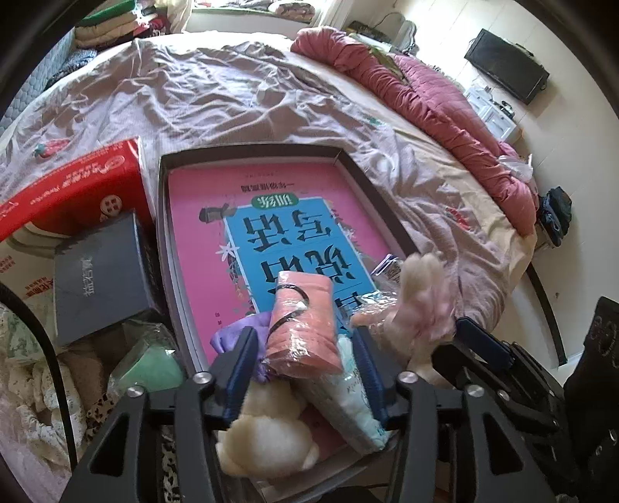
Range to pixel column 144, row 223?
0.141 meters

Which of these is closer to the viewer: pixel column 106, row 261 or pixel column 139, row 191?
pixel column 106, row 261

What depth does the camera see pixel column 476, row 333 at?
0.141 meters

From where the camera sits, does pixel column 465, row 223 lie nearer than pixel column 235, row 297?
no

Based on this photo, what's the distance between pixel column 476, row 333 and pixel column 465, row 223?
0.299 meters

